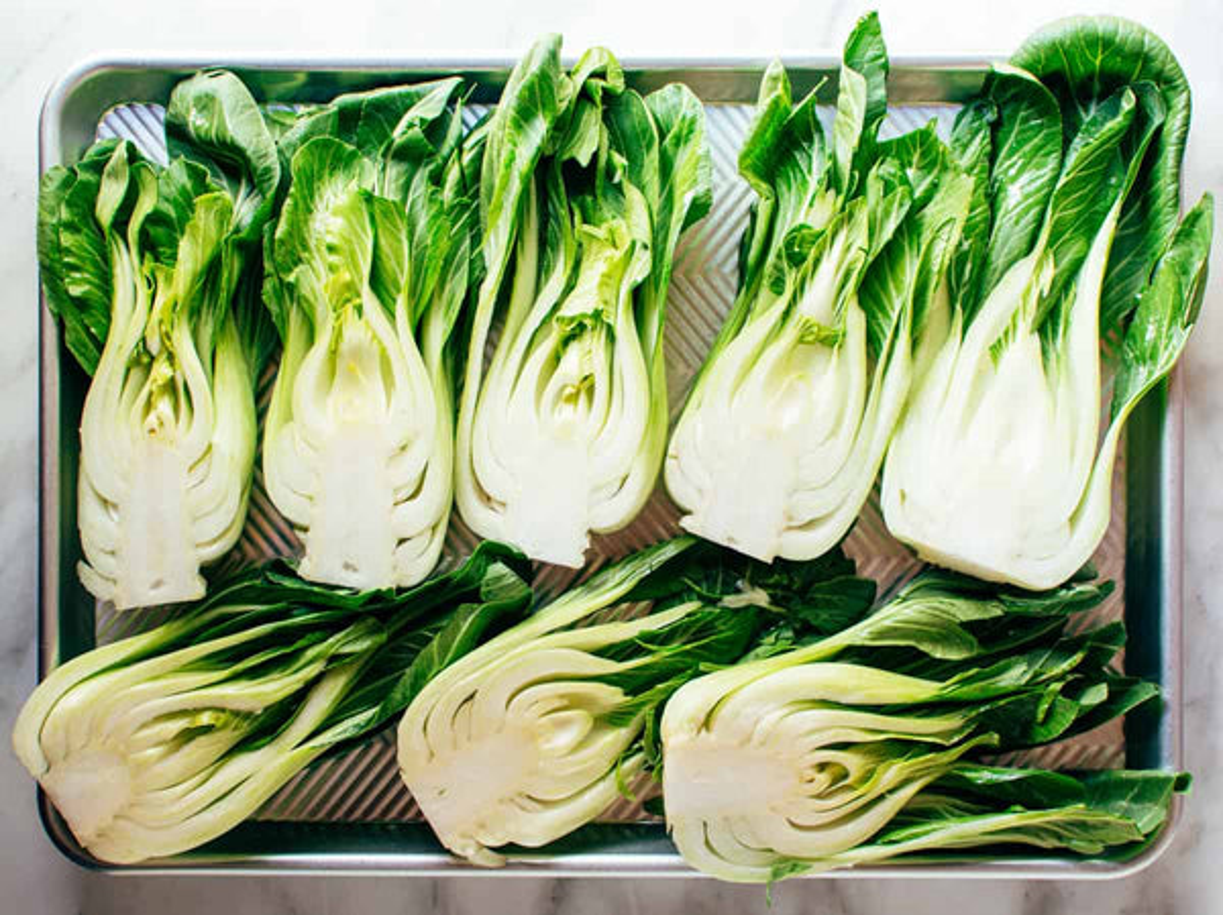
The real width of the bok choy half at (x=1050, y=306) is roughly 9.3 centimetres.
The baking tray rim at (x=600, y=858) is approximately 48.1 centimetres in width.
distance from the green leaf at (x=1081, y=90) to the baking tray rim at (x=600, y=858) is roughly 35.8 centimetres
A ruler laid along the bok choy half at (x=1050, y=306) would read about 22.0 centimetres.
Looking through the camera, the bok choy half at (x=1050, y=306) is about 65.4 centimetres away.
